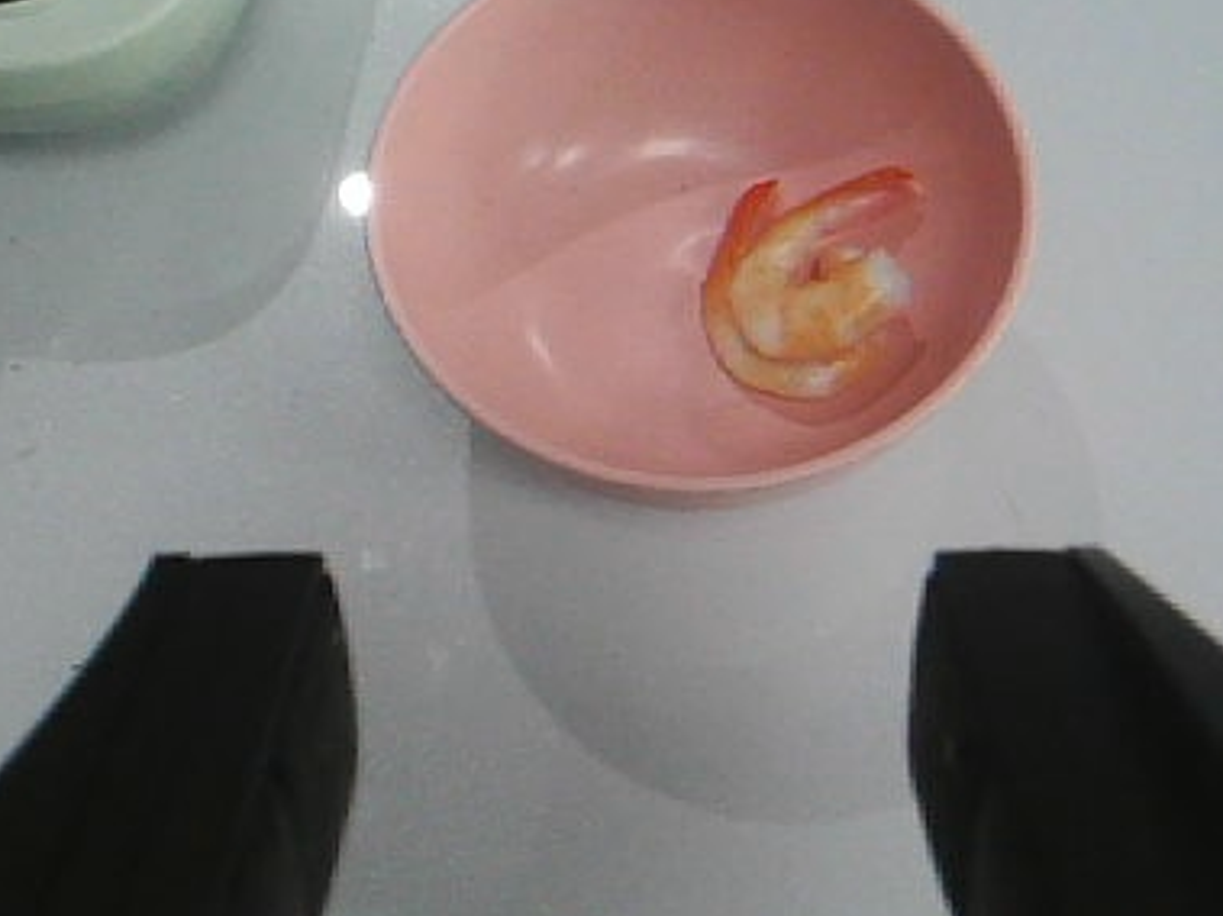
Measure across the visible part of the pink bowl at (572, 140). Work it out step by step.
True size ≈ 13.1 cm
Edges: (372, 209), (1027, 209)
Size in pixels = 1027 - 372 = 655 px
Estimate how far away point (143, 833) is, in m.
0.08
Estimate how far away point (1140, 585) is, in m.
0.11
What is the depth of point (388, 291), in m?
0.31
